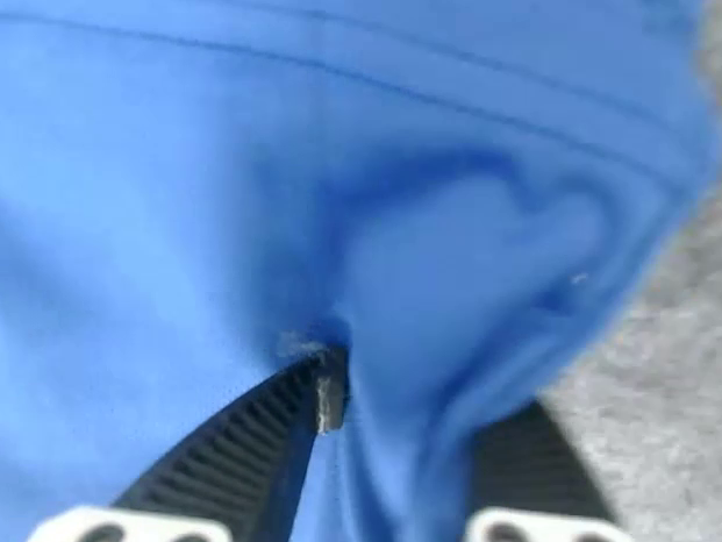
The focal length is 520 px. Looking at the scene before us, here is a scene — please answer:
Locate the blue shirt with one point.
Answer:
(399, 170)

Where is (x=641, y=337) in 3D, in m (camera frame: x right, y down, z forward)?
(0.058, 0.014, 0.107)

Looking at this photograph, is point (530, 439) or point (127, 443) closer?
point (530, 439)

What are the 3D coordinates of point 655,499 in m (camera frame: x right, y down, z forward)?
(0.069, 0.054, 0.122)

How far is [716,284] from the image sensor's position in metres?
0.101

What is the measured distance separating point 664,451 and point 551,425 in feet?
0.125

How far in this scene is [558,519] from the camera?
0.246 feet

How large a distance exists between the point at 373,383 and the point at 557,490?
0.042 metres

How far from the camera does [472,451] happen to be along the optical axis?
93 millimetres

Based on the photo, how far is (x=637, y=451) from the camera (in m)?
0.117

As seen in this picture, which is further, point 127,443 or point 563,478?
point 127,443

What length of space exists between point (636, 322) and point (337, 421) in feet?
0.222

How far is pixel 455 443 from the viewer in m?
0.098

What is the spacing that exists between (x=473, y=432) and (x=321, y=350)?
3.9 cm

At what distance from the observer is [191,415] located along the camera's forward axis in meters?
0.130

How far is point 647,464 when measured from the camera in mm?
118

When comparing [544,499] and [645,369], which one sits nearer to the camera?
[544,499]

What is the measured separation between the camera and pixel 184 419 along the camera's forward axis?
0.130 metres
